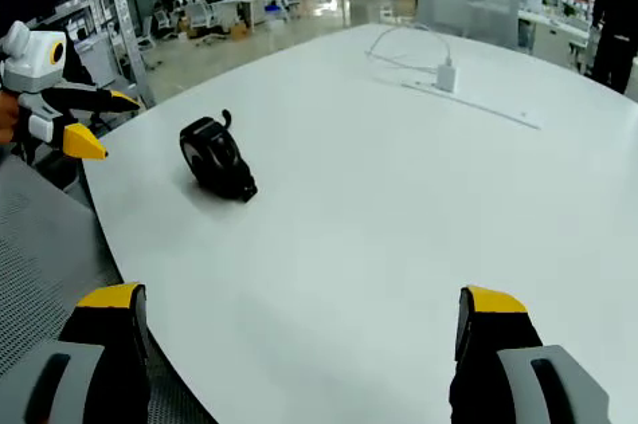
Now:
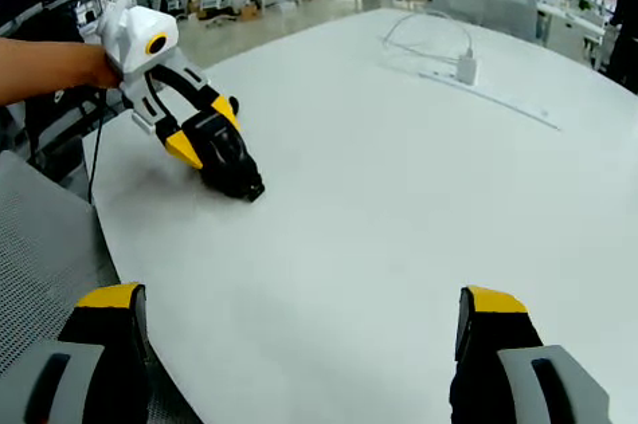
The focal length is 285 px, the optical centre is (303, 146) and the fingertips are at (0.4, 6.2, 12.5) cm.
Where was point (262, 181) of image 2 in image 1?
[254, 183]
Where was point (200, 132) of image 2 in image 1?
[198, 137]
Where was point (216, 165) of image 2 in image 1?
[213, 168]
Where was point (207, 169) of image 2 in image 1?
[204, 173]
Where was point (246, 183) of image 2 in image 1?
[240, 184]
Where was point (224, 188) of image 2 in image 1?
[220, 190]
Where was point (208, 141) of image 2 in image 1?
[205, 146]
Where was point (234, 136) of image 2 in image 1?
[229, 141]
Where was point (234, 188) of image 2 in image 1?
[229, 189]
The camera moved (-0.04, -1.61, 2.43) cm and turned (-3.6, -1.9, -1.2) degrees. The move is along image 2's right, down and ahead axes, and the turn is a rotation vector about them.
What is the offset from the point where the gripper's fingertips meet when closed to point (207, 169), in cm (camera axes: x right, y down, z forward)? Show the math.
In image 1: (204, 173)
Lens distortion: small
Corrected for the turn = (204, 173) rotated by (3.6, 1.9, 1.2) degrees = (214, 153)
Parallax in y = 153 - 169 = -16 px
Pixels from centre = 153 - 146 = 7 px
Depth = (focal length * move down - pixels from centre * move ahead) / parallax = (285 * (-1.61) - 7 * 2.43) / (-16) = (-458.85 - 17.01) / (-16) = -475.86 / (-16) = 29.7 cm
Right of the camera: about -10.5 cm
Down from the camera: about 2.5 cm
From the fingertips = (right, down, depth) - fingertips = (-10.5, 2.5, 29.7) - (0.4, 6.2, 12.5) = (-10.9, -3.7, 17.2) cm
If I closed now, would that point be between the fingertips? no
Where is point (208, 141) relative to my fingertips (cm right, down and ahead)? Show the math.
In image 1: (205, 146)
Lens distortion: small
Corrected for the turn = (205, 146) rotated by (3.6, 1.9, 1.2) degrees = (215, 126)
Parallax in y = 126 - 141 = -15 px
Pixels from centre = 126 - 146 = -20 px
Depth = (focal length * move down - pixels from centre * move ahead) / parallax = (285 * (-1.61) - (-20) * 2.43) / (-15) = (-458.85 - (-48.6)) / (-15) = -410.25 / (-15) = 27.4 cm
Right of the camera: about -9.4 cm
Down from the camera: about -0.5 cm
From the fingertips = (right, down, depth) - fingertips = (-9.4, -0.5, 27.4) - (0.4, 6.2, 12.5) = (-9.8, -6.7, 14.9) cm
If I closed now, would that point be between the fingertips? no
